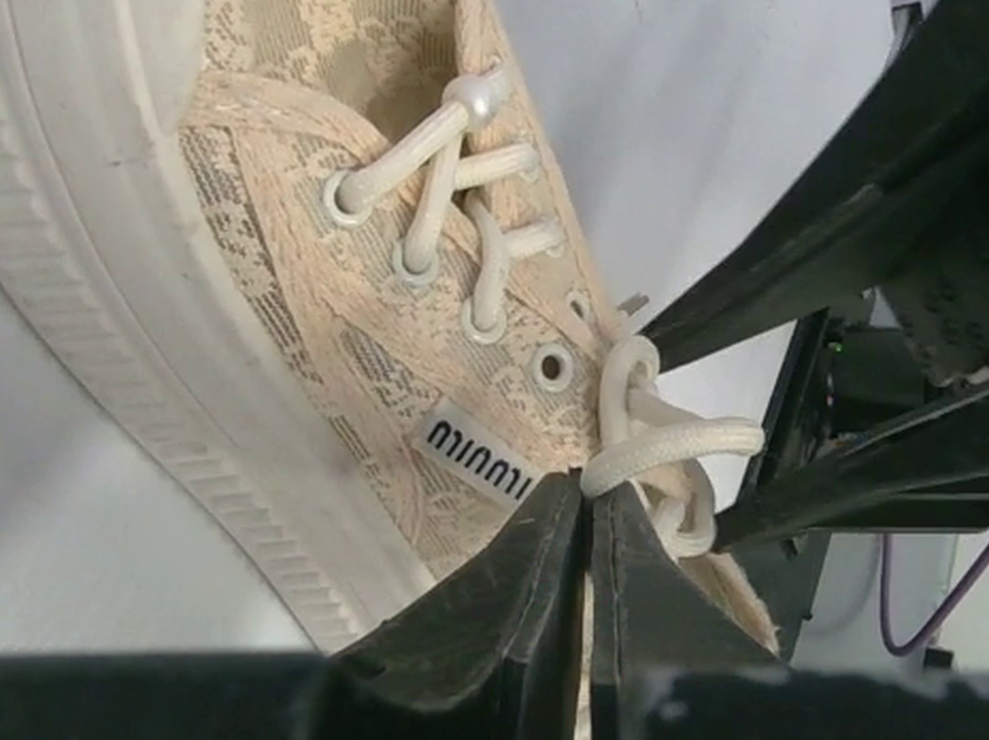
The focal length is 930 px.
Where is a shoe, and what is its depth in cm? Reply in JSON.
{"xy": [220, 111], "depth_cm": 12.8}
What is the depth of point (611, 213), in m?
0.315
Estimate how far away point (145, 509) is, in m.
0.174
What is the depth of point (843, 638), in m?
0.618
